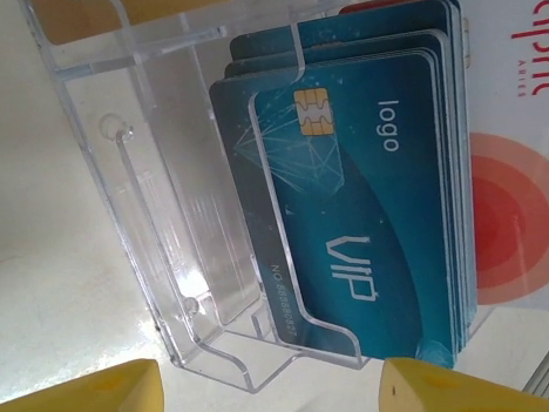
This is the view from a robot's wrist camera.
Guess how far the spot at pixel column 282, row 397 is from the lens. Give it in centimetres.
19.8 cm
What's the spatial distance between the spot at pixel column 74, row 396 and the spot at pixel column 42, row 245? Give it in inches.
2.1 in
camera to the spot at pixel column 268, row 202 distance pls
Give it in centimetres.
12.6 cm
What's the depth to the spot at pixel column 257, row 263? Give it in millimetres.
140 mm
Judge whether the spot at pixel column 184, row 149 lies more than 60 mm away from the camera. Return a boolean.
true
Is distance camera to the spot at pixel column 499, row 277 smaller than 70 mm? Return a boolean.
false
